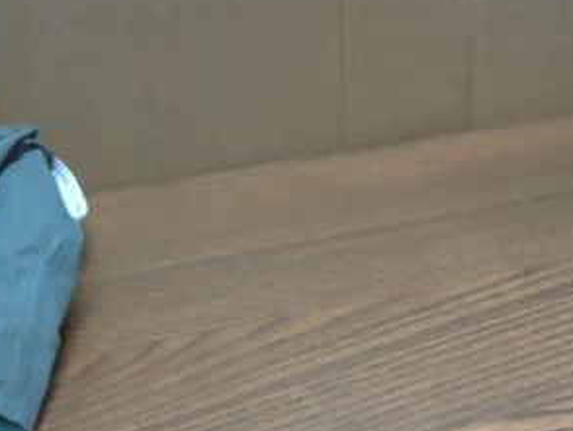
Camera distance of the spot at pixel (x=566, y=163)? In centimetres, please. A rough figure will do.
60 cm
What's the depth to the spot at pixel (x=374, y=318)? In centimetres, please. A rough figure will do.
41 cm
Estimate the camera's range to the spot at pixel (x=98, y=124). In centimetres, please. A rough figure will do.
58 cm
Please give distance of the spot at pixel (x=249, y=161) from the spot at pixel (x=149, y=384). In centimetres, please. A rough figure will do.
32 cm
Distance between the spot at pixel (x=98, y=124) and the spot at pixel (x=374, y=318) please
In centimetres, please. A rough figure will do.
33 cm
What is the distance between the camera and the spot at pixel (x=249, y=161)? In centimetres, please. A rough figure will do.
64 cm
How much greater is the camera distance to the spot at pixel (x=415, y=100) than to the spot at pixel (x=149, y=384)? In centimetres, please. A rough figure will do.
30 cm
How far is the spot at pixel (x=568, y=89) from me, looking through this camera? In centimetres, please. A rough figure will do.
72 cm
